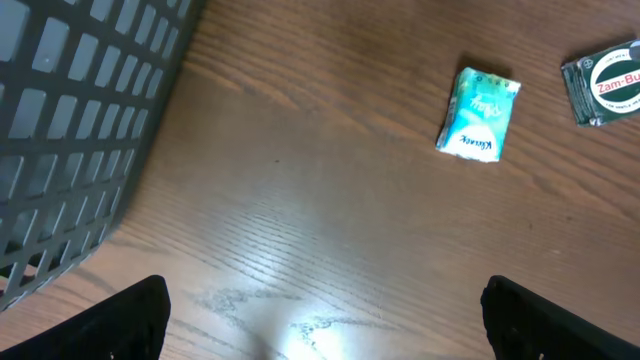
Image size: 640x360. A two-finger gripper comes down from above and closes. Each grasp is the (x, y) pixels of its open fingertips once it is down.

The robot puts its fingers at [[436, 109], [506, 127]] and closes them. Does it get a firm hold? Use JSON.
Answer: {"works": true}

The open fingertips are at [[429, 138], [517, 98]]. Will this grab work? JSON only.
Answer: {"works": true}

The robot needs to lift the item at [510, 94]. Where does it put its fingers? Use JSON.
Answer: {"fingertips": [[427, 103], [514, 132]]}

